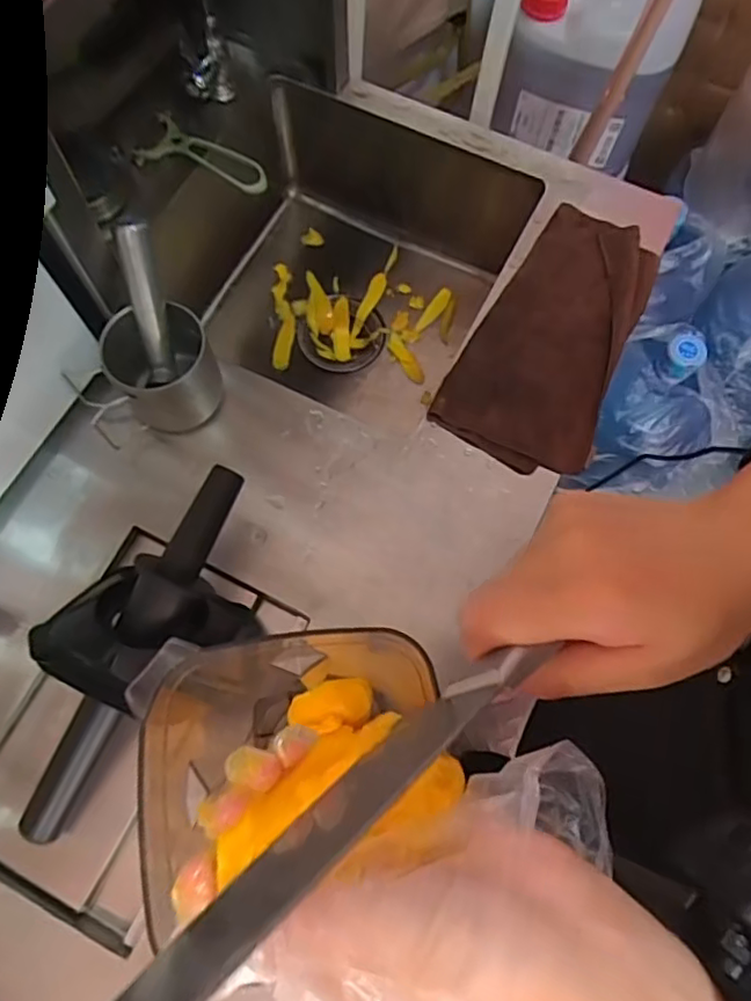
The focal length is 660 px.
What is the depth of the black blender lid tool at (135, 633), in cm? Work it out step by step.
Edges: (238, 474), (25, 838)
Physical span across the line of sight ≈ 32.9 cm
Apparent span = sqrt((238 - 25)^2 + (838 - 474)^2) = 422 px
Depth = focal length * physical span / apparent span = 660 * 32.9 / 422 = 51.5 cm
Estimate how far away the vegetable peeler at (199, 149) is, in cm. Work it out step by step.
Edges: (131, 151), (268, 185)
Physical span across the line of sight ≈ 15.6 cm
Apparent span = sqrt((268 - 131)^2 + (185 - 151)^2) = 141 px
Depth = focal length * physical span / apparent span = 660 * 15.6 / 141 = 73.0 cm
